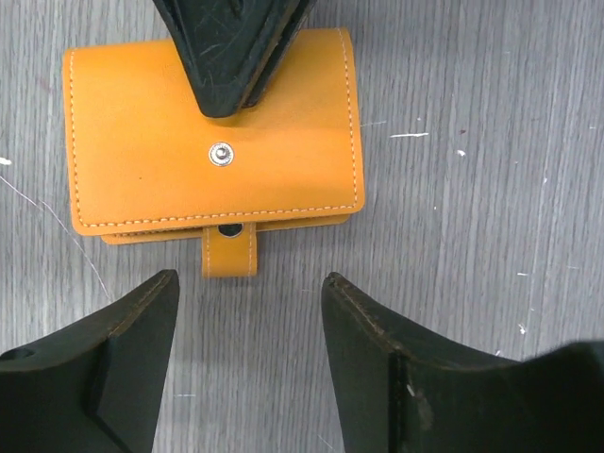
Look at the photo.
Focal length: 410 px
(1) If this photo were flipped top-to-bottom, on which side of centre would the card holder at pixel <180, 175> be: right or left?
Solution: left
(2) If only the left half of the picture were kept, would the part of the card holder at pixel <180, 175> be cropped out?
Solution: no
